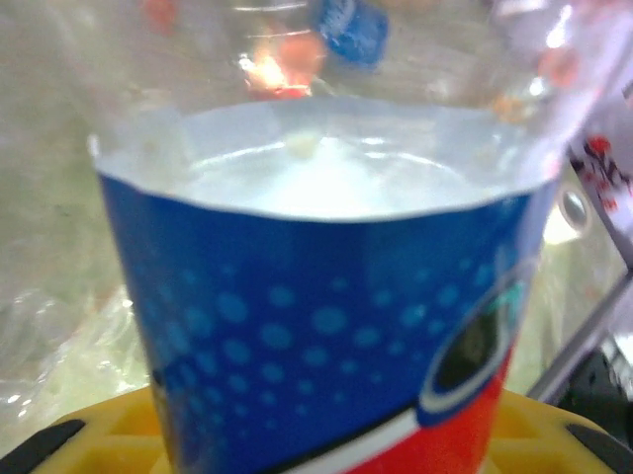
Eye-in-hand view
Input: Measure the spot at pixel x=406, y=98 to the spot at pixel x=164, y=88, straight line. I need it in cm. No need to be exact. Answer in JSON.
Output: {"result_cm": 21}
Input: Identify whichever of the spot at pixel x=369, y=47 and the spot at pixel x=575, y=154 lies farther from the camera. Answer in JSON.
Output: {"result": "spot at pixel x=575, y=154"}
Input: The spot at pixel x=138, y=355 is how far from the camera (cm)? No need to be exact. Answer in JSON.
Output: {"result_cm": 25}
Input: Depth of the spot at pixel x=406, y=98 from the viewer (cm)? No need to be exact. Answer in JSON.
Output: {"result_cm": 37}
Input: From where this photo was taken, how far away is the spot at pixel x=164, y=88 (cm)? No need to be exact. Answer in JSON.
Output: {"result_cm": 30}
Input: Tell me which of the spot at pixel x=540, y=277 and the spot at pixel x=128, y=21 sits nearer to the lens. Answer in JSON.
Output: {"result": "spot at pixel x=128, y=21"}
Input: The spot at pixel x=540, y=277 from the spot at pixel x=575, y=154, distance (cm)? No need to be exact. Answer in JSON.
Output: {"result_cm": 27}
